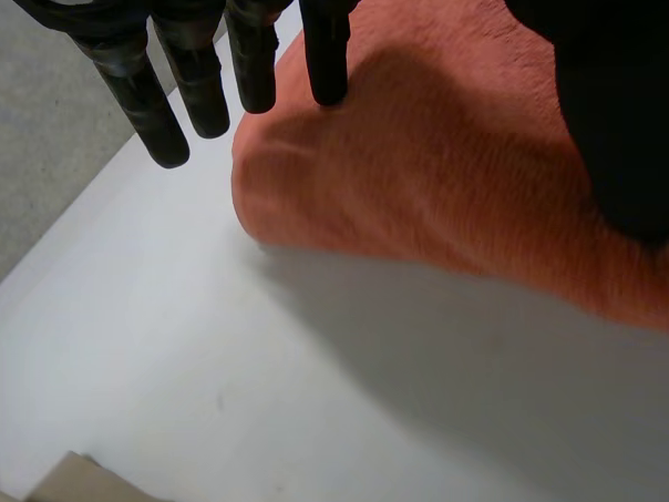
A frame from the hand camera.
What's the z-distance of pixel (23, 247) from the camera, in m?

0.566 metres.

distance camera pixel (17, 142)
(Unit: m)

Roughly 0.533 metres from the viewpoint.

Which is nearest the camera out of pixel (76, 67) and pixel (2, 330)?

Pixel (2, 330) is nearer.

Does the camera see pixel (120, 166) from a shorter distance than pixel (218, 162)?

no

